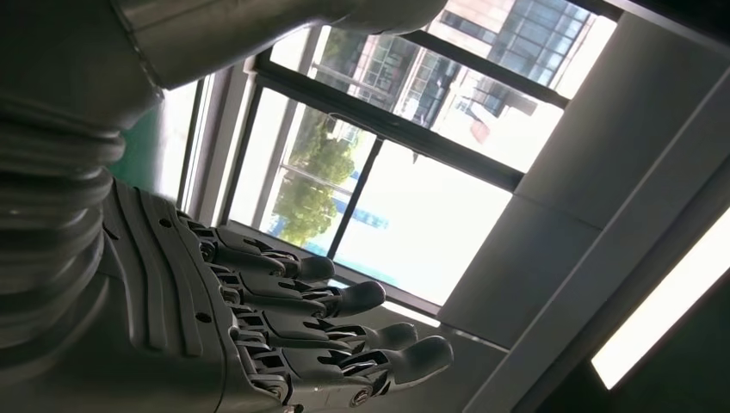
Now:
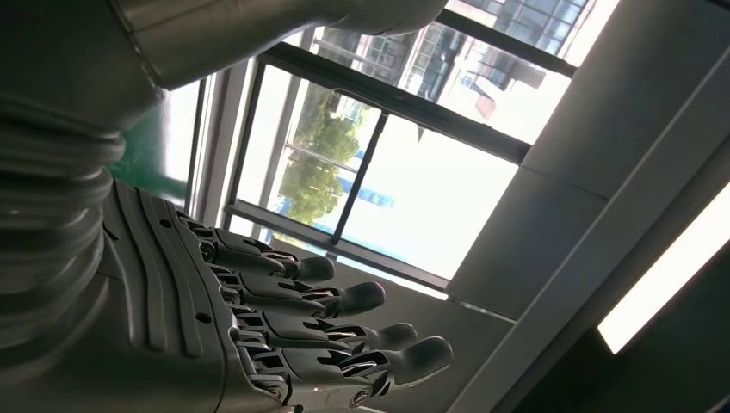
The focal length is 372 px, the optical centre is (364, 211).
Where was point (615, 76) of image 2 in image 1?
[606, 107]
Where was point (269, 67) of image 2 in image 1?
[266, 90]
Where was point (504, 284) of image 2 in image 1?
[498, 311]
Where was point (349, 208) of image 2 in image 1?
[343, 229]
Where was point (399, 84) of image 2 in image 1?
[395, 109]
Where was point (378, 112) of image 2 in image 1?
[373, 135]
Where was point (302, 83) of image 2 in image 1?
[299, 105]
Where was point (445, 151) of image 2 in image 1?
[439, 176]
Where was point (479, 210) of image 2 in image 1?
[472, 235]
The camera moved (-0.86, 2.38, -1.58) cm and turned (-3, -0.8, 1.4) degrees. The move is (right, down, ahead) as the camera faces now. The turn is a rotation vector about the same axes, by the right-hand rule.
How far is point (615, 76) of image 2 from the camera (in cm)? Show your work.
In image 1: (606, 107)
Lens distortion: small
With the camera's turn undone = (606, 107) rotated by (3, 0.8, -1.4) degrees = (615, 78)
Shift in y = 78 - 76 = 2 px, too small to triangulate
Depth by eye ~ 216.2 cm
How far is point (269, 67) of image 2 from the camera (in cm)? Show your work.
In image 1: (266, 90)
Lens distortion: small
With the camera's turn undone = (266, 90) rotated by (3, 0.8, -1.4) degrees = (267, 71)
Shift in y = 71 - 67 = 4 px, too small to triangulate
Depth by eye ~ 273.1 cm
